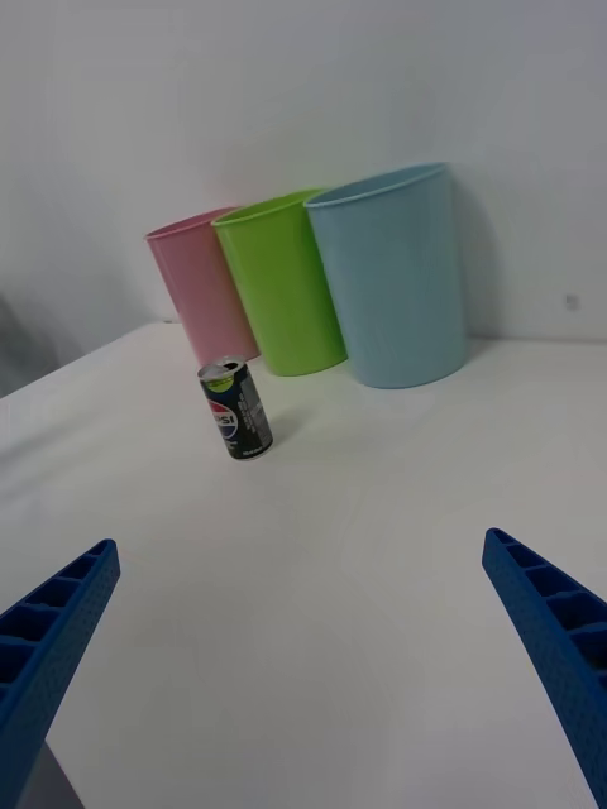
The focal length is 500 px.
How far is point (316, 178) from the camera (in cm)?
68.8
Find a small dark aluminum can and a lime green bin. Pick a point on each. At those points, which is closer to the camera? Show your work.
Small dark aluminum can: at (235, 411), depth ≈ 51.2 cm
Lime green bin: at (282, 281), depth ≈ 63.1 cm
Depths: 51.2 < 63.1
Closer to the camera: small dark aluminum can
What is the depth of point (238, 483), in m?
0.51
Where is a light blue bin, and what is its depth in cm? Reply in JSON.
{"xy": [391, 274], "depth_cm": 52.3}
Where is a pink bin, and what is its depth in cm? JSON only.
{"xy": [204, 288], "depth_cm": 74.4}
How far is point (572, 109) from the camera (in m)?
0.47
